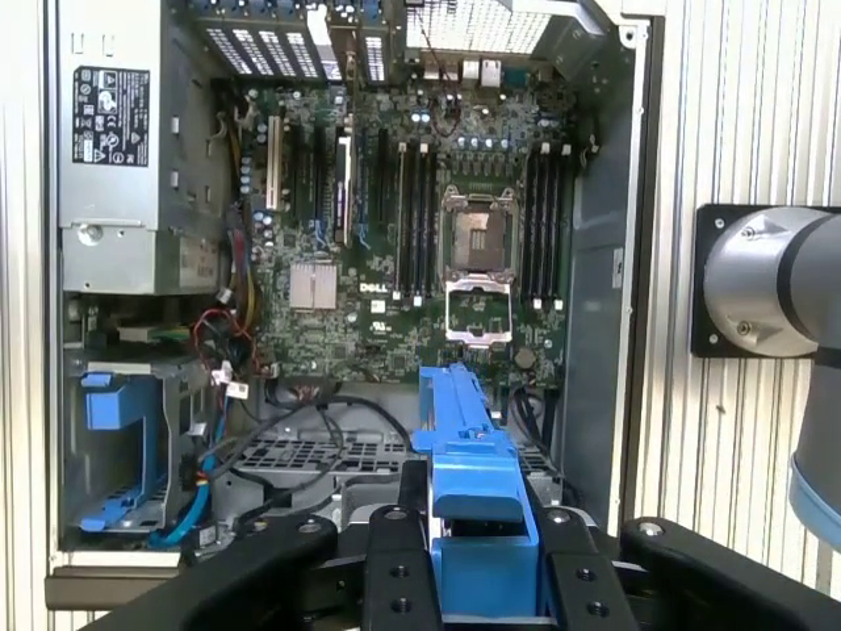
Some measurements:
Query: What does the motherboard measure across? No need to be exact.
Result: Looks like 31 centimetres.
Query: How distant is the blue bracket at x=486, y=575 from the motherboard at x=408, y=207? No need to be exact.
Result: About 43 centimetres apart.
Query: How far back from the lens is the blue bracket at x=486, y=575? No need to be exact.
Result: 11 centimetres from the camera.
